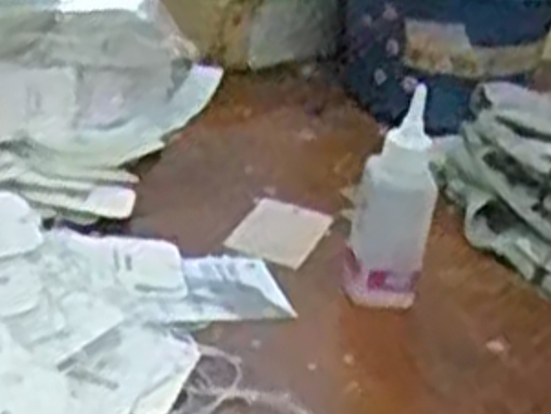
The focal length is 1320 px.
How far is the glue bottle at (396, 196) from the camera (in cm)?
76.4
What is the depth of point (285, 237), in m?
0.855
